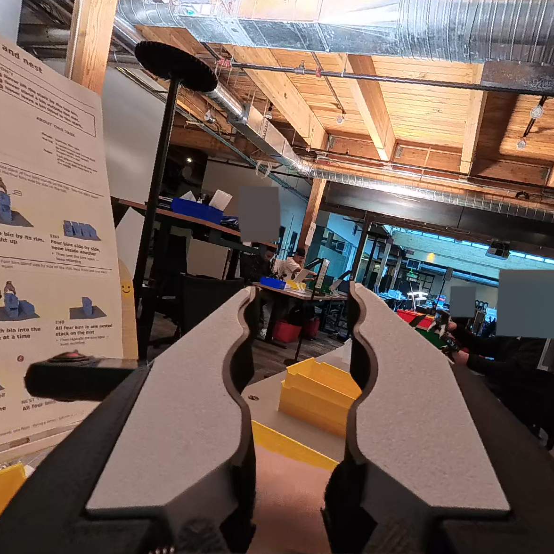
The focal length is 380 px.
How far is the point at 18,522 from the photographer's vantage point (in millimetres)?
60

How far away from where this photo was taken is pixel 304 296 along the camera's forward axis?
15.476ft

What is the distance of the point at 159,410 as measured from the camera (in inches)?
3.18

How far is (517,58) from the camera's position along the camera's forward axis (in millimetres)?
2306

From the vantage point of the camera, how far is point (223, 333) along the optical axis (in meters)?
0.106

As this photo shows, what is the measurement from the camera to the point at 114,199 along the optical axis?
297.4 centimetres

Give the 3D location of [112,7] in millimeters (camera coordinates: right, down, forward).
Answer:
(-1097, -1800, 2995)

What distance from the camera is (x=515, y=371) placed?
6.113 feet

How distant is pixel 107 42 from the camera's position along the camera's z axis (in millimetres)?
3004

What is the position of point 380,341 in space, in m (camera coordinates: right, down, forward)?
(0.029, 0.019, 0.098)

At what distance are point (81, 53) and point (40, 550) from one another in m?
3.435

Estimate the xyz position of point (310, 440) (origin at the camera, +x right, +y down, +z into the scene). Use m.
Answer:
(0.087, 0.402, 0.861)

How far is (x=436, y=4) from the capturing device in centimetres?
228.6
